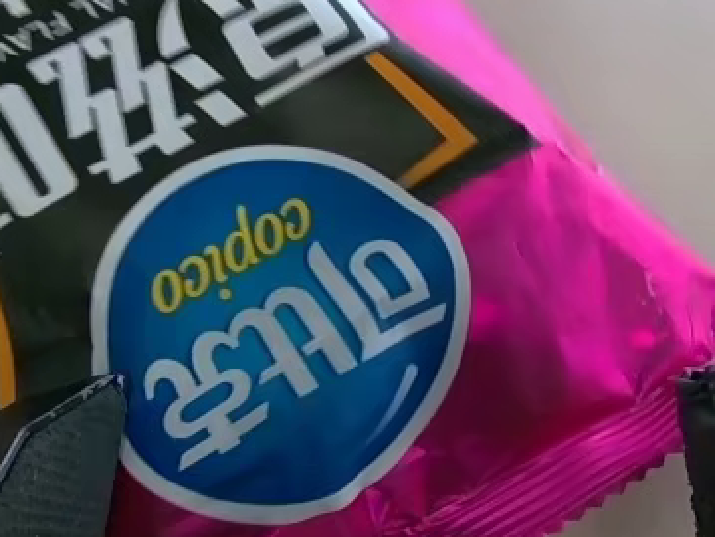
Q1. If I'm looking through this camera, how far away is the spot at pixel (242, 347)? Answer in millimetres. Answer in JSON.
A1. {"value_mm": 99}

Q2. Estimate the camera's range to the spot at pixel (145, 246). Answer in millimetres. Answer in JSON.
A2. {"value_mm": 102}

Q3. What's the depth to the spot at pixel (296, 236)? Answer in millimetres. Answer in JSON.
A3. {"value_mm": 104}

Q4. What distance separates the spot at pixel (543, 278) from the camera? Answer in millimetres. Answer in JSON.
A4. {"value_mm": 104}

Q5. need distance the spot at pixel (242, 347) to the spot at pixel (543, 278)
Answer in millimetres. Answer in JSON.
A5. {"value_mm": 40}

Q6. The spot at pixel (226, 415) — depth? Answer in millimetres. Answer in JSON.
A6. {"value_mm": 98}

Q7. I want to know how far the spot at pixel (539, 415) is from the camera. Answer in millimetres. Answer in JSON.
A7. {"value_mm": 99}

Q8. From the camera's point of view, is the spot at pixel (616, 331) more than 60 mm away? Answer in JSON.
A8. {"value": true}

